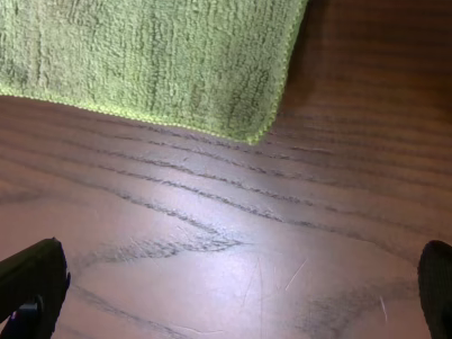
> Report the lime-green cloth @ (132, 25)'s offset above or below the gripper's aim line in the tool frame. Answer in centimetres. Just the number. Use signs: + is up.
4.8
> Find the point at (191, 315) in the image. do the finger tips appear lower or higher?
higher
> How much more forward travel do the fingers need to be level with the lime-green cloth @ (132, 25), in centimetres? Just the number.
9.6
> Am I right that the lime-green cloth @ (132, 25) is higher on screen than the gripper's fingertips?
yes
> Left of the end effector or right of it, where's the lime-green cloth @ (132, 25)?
left
